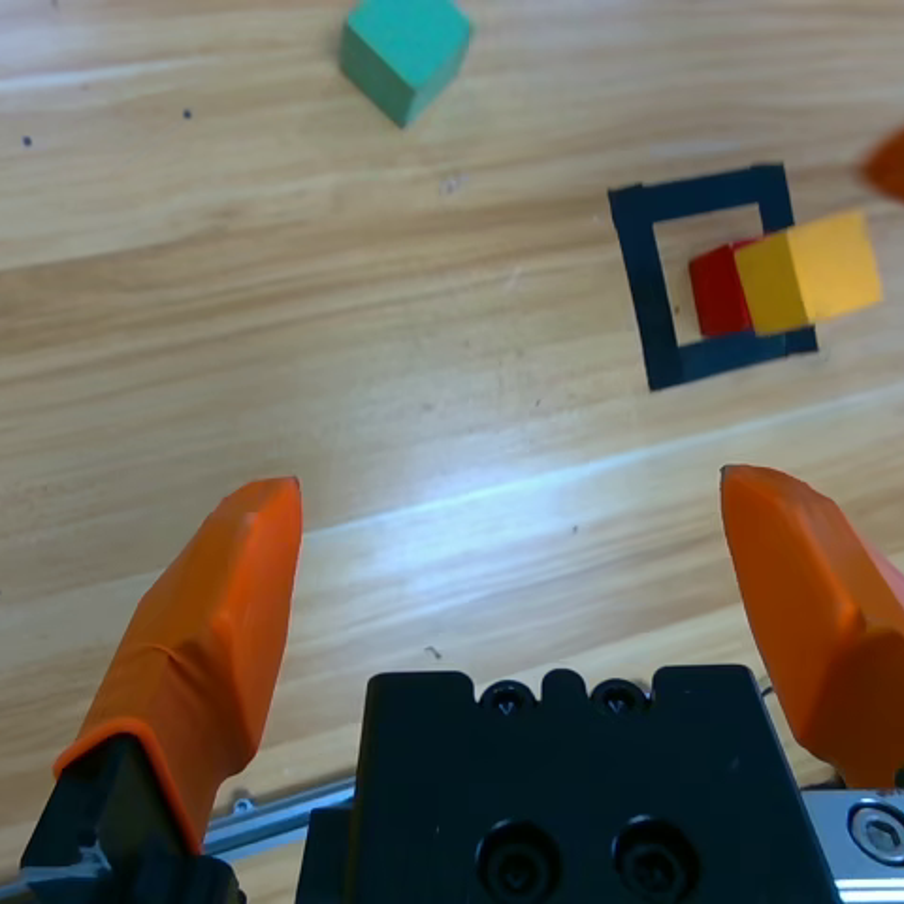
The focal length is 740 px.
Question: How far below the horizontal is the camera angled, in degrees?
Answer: 79

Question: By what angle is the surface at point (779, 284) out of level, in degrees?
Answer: 90

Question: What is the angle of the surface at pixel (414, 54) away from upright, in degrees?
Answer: 88

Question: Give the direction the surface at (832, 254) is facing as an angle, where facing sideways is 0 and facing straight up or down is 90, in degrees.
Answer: 89

